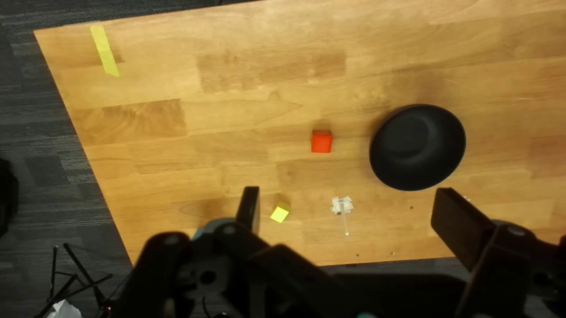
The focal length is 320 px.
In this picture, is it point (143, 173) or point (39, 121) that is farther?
point (39, 121)

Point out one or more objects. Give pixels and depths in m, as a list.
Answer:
- bowl (418, 148): 0.650 m

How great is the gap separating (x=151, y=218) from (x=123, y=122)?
23.8 centimetres

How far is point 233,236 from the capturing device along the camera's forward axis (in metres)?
0.111

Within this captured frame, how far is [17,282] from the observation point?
6.349ft

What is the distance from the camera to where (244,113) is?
0.636 metres

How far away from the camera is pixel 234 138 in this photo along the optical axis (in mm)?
660

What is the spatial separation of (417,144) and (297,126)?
0.241 m

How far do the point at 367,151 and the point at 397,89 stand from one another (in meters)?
0.134

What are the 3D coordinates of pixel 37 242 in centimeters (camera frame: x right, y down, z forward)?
(-136.6, 45.1, 179.5)

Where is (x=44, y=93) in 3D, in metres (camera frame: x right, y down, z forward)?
(-1.046, -0.296, 1.416)

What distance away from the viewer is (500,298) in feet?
0.248

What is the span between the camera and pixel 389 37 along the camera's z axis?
22.24 inches

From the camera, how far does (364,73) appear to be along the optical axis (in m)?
0.594

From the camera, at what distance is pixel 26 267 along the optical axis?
1.883m

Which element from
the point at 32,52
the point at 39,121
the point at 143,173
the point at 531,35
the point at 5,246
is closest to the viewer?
the point at 531,35

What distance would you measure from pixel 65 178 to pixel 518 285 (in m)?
1.899

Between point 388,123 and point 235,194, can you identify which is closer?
point 388,123
